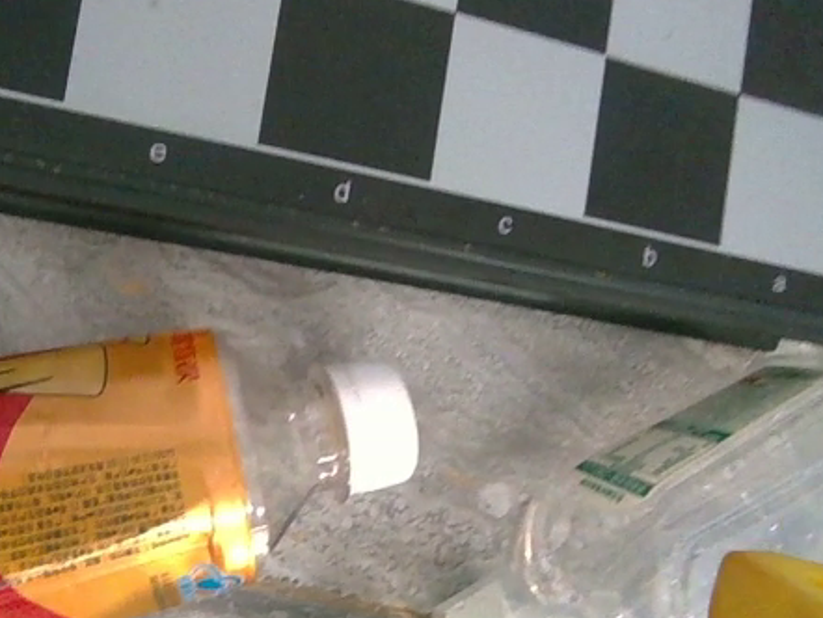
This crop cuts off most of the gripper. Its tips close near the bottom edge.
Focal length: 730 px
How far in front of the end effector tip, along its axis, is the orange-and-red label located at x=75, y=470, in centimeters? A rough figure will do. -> 4 centimeters
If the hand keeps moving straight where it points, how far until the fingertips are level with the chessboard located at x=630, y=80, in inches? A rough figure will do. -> 5 inches
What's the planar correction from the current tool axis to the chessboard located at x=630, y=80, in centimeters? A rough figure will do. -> 7 centimeters to the right, then 5 centimeters up
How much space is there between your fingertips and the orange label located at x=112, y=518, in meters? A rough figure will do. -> 0.06 meters
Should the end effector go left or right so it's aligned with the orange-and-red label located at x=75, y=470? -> Left
